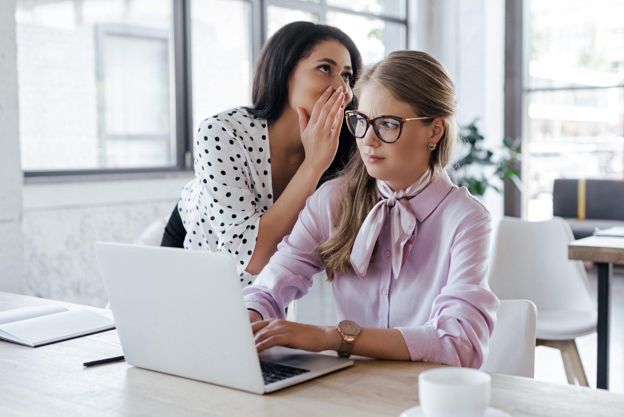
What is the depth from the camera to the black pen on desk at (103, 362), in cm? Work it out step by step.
Edge pixels: (83, 365), (124, 357)
True size parallel to the image plane ~ 7.4 cm
Apparent size = sqrt((124 - 83)**2 + (365 - 357)**2) = 42 px
Focal length ~ 590 px
Distance from the camera = focal length * true size / apparent size = 590 * 7.4 / 42 = 104.0 cm
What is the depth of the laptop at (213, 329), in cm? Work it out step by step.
Edge pixels: (110, 306), (352, 360)
True size parallel to the image plane ~ 37.5 cm
Apparent size = sqrt((352 - 110)**2 + (360 - 306)**2) = 248 px
Distance from the camera = focal length * true size / apparent size = 590 * 37.5 / 248 = 89.2 cm
